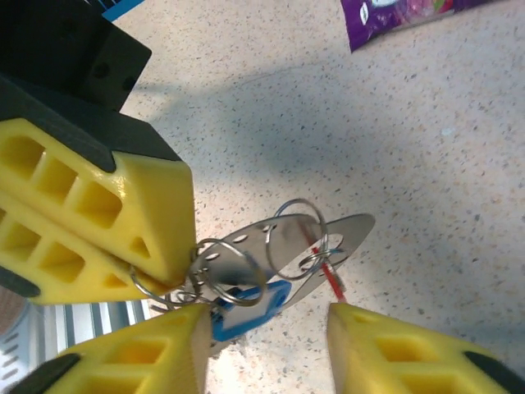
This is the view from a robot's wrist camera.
Asked which side of the purple snack packet near (371, 18) the blue-tagged key near (234, 320) is on, which answer would be a lie, left or right? Answer: Right
Suppose a depth sensor's output is colored so far things are bright and near things are dark. Which of the blue-tagged key near (234, 320) or the purple snack packet near (371, 18) shows up darker? Answer: The blue-tagged key
If someone denied that the blue-tagged key near (234, 320) is farther from the camera than the purple snack packet near (371, 18), would they be right or wrong? Answer: Right
In OpenGL-style texture coordinates with v = 0 at the bottom of the image, which has the greater v, the purple snack packet near (371, 18) or the blue-tagged key near (234, 320)? Answer: The purple snack packet
For a vector drawn from the blue-tagged key near (234, 320) to the purple snack packet near (371, 18) in image coordinates, does its horizontal component point left or right? Answer: Right
